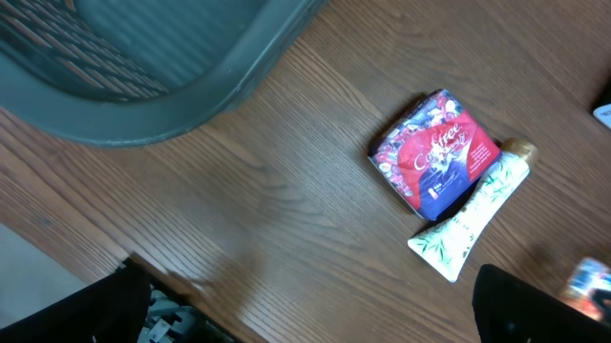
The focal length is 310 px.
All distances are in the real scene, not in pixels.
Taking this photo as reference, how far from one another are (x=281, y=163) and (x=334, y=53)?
16.5 centimetres

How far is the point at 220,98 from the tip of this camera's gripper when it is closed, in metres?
0.126

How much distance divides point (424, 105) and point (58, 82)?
0.356 meters

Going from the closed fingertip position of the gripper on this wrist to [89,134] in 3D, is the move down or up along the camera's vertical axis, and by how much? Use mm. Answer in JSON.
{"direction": "up", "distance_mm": 55}

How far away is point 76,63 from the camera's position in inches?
8.99

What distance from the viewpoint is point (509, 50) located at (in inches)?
17.63

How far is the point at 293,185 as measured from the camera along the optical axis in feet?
1.374

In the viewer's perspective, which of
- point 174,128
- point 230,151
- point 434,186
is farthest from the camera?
point 230,151

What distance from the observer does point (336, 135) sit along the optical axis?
423 mm

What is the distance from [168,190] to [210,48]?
7.55 inches

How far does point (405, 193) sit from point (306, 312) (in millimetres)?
212

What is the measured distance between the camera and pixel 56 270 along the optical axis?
38.7 centimetres

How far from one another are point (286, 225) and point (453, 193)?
0.218m

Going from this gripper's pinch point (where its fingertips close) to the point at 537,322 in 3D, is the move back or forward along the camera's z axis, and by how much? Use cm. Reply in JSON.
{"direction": "back", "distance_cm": 2.7}

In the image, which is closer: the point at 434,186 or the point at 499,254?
the point at 434,186

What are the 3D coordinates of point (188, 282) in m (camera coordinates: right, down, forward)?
(-0.157, 0.146, 0.408)

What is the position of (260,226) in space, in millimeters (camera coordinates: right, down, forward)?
(-63, 72, 416)

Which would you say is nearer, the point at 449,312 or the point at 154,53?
the point at 154,53

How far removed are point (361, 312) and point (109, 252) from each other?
347 millimetres

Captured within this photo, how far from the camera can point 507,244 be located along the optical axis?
1.513 feet

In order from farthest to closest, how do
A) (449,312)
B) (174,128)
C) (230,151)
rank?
(449,312), (230,151), (174,128)

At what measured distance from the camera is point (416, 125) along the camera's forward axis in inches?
14.89

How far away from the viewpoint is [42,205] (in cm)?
38.2

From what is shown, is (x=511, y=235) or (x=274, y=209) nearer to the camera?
(x=274, y=209)

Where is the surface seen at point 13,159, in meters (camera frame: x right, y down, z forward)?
(-0.360, -0.016, 0.377)

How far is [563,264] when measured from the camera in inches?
18.68

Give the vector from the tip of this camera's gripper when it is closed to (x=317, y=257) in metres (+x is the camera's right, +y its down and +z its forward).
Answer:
(0.015, 0.084, 0.332)
